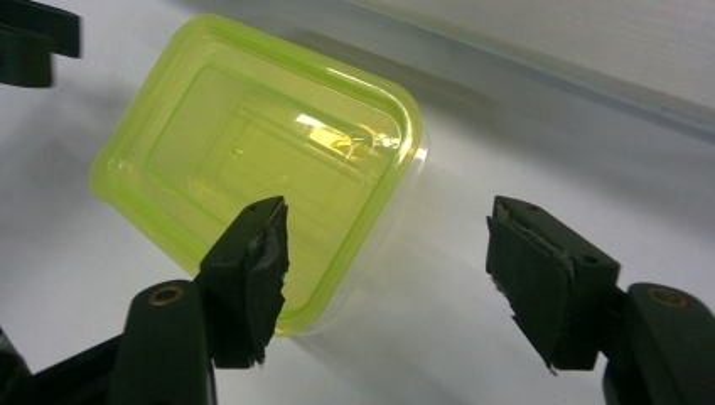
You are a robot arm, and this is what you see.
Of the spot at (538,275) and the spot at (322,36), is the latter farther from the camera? Yes.
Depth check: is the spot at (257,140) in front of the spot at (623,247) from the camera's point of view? No.
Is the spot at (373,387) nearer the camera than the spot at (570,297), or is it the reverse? The spot at (570,297).
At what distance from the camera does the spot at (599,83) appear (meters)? 0.158 meters.
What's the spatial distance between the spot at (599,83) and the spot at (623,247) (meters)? 0.071 meters.
